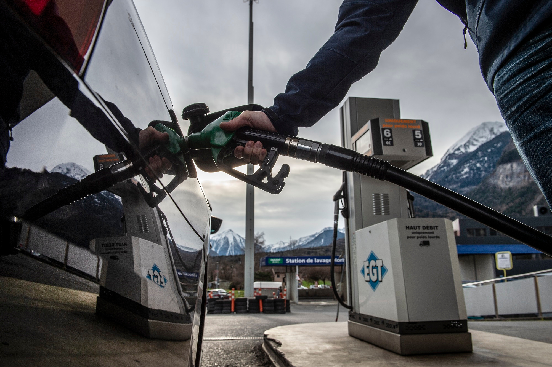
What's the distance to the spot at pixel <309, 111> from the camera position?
1.75 m
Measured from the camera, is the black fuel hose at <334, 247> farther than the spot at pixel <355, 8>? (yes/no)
yes
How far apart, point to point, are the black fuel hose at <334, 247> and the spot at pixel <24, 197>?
3.74 m
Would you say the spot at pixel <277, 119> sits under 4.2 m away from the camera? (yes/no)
yes
